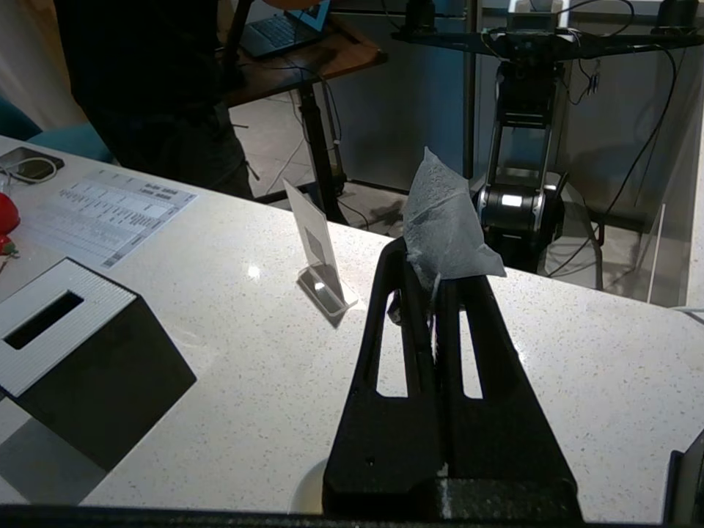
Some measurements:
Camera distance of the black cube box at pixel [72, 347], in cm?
43.1
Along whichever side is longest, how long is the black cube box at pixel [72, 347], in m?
0.199
